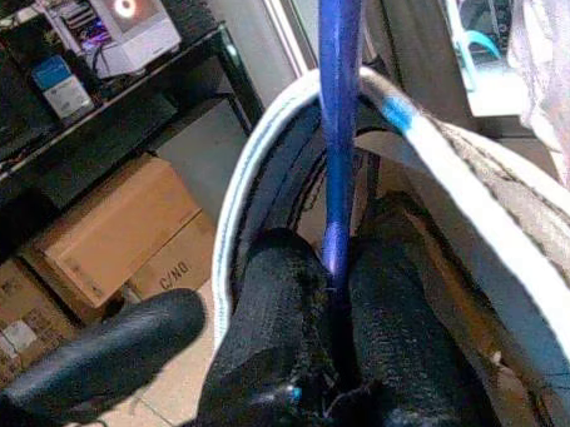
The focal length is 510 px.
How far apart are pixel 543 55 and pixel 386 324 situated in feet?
1.978

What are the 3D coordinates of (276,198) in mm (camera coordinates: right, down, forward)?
(-2, -3, 102)

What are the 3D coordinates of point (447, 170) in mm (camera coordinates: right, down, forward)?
(23, -6, 72)

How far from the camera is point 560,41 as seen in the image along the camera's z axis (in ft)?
1.714

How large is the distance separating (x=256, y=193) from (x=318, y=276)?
0.028 meters

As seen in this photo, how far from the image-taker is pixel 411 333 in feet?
0.211

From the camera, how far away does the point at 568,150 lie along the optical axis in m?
0.615

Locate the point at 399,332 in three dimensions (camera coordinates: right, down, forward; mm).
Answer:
(15, 15, 65)

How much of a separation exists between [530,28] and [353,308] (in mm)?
595

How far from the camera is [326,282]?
3.06 inches

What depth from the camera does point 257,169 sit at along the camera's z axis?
95mm

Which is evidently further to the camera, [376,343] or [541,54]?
[541,54]

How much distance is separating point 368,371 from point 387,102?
4.0 centimetres

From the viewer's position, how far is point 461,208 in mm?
71

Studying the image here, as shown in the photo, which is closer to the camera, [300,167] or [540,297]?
[540,297]

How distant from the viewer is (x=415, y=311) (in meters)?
0.069

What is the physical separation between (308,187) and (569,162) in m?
0.627

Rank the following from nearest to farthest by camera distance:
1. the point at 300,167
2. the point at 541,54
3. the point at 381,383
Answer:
the point at 381,383, the point at 300,167, the point at 541,54

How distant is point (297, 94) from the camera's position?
0.086 metres

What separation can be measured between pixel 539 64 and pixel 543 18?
0.199ft

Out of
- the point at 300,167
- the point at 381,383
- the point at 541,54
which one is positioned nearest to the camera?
the point at 381,383

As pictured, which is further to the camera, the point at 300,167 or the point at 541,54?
the point at 541,54

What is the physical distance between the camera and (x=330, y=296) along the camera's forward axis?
0.076 meters
